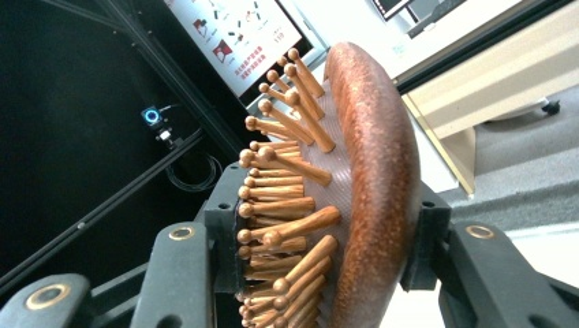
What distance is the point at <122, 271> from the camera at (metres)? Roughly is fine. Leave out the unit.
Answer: 1.1
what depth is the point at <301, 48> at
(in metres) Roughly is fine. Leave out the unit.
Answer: 1.3
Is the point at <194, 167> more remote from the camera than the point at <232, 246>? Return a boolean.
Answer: true
